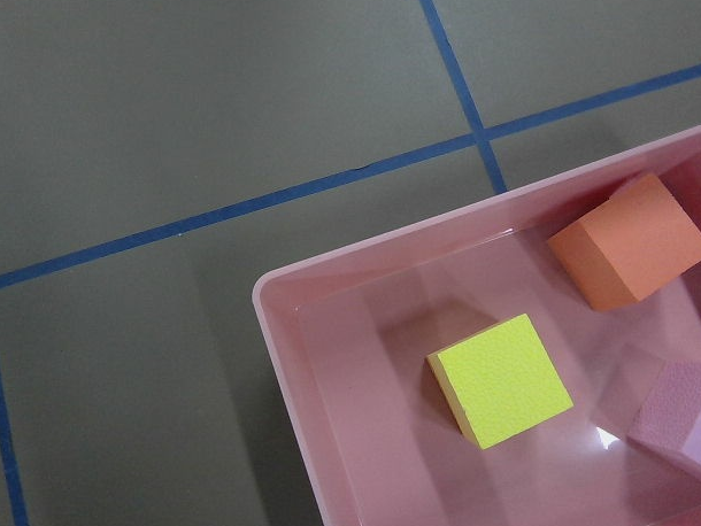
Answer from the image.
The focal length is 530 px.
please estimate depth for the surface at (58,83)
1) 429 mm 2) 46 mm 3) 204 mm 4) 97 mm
1) 429 mm
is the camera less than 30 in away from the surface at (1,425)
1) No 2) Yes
2) Yes
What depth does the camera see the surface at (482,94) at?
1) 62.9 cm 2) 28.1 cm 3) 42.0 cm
3) 42.0 cm
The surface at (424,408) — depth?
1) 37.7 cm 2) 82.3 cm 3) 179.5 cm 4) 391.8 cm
1) 37.7 cm
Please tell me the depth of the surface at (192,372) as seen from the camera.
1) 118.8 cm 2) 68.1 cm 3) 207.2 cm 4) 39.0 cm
4) 39.0 cm
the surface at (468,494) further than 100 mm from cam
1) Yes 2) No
1) Yes
